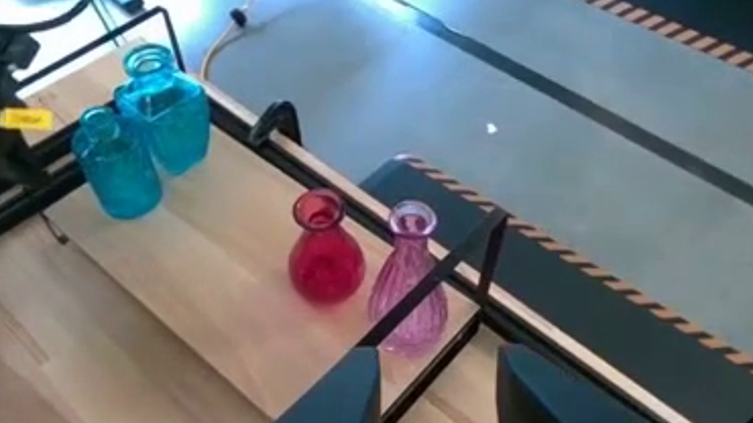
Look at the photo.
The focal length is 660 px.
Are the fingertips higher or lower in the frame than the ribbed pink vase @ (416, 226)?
Lower
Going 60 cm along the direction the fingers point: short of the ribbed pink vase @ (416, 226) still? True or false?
False
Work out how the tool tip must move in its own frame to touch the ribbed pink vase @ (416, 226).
1.5 cm right, 8.8 cm down and 35.4 cm forward
